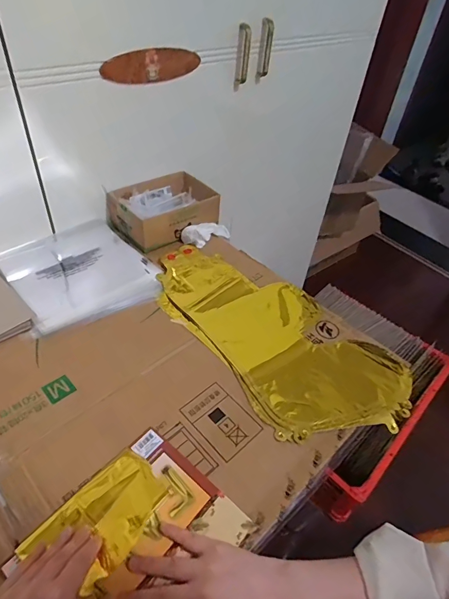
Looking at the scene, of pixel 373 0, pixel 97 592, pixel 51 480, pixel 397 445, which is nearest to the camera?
pixel 97 592

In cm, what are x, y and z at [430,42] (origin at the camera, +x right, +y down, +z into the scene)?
(119.2, -148.3, 225.1)

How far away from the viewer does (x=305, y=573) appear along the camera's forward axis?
0.35m

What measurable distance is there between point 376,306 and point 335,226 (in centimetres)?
91.6

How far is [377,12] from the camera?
945 mm

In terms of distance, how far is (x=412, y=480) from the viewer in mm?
1346

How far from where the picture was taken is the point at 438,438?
4.801ft

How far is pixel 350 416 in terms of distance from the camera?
522 millimetres

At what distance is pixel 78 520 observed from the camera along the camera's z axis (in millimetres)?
391

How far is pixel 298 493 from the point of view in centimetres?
44.7

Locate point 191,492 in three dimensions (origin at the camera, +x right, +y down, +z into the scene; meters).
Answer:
(-0.036, 0.213, 0.430)

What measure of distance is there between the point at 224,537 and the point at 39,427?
0.819 ft

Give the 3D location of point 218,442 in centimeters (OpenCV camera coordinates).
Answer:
(-0.8, 17.5, 47.8)

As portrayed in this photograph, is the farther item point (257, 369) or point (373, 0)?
point (373, 0)

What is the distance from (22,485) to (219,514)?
8.43 inches

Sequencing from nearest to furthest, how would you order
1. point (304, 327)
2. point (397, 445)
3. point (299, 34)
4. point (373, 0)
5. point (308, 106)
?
point (304, 327) → point (397, 445) → point (373, 0) → point (299, 34) → point (308, 106)

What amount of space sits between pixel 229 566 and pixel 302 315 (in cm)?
38.7

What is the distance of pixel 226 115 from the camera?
4.200 ft

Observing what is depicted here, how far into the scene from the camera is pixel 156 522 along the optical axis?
0.41 meters

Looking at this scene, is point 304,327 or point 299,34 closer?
point 304,327

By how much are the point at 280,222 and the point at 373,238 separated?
1.00 metres

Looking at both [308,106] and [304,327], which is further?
[308,106]

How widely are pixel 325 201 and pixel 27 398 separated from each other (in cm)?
116.8
